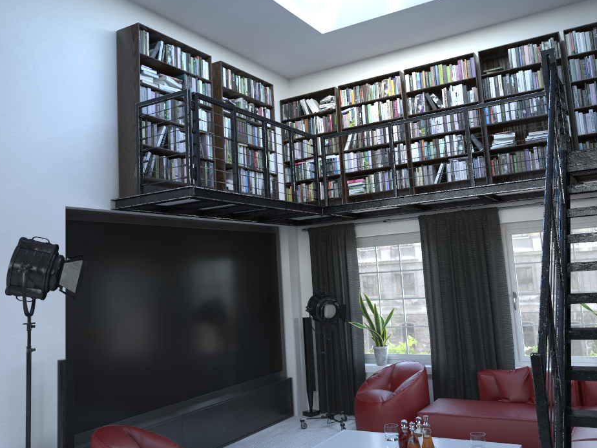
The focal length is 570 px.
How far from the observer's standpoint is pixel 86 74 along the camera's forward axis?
5.06m

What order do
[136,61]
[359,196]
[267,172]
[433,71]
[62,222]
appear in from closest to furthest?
[62,222]
[136,61]
[267,172]
[433,71]
[359,196]

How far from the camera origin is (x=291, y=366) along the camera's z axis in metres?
7.50

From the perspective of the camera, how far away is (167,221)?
5.91m

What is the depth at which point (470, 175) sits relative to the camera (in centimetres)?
571

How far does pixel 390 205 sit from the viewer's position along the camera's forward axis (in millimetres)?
6163

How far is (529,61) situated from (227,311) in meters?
4.35

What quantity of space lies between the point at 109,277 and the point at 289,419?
10.6ft

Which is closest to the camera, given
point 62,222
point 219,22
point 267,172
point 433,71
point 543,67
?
point 543,67

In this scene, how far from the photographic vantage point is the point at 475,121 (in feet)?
20.9

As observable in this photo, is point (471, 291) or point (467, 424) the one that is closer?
point (467, 424)

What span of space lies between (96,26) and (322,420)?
5.06 meters

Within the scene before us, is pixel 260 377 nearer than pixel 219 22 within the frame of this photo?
No

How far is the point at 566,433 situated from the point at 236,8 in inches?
192

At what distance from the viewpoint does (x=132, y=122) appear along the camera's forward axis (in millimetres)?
5206

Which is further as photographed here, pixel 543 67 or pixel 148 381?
pixel 148 381

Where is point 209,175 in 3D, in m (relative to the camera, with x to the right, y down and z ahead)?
(-0.92, -0.50, 5.93)

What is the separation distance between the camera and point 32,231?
4.49 meters

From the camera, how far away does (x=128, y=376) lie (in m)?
5.32

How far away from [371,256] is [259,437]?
2.55 metres

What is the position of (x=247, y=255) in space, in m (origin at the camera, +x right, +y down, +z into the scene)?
(-0.62, 0.38, 7.03)

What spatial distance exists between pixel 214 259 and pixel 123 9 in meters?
2.78

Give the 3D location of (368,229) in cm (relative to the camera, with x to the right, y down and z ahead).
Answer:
(90, 7, 730)
